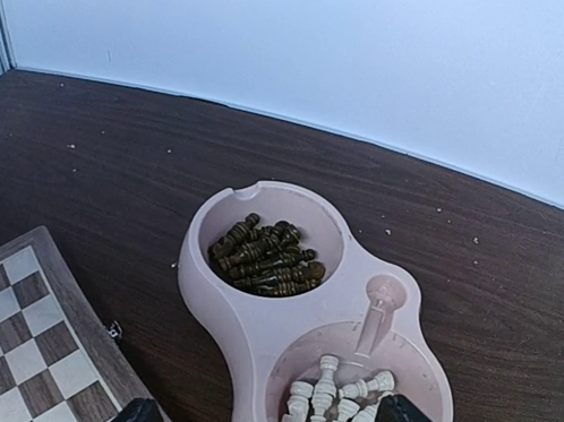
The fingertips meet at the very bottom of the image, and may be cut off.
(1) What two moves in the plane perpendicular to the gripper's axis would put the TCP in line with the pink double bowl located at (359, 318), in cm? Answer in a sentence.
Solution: In the end effector's frame, pointing the fingers straight at the pink double bowl located at (359, 318) calls for a shift of 7 cm to the right and 9 cm down.
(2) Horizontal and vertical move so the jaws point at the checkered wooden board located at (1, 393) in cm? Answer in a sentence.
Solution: Relative to where the gripper currently aims, the checkered wooden board lies 20 cm to the left and 12 cm down.
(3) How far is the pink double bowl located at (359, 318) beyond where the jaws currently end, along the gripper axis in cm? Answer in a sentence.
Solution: The approach-axis offset between the TCP and the pink double bowl is 15 cm.
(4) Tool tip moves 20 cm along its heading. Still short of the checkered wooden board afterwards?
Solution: No.
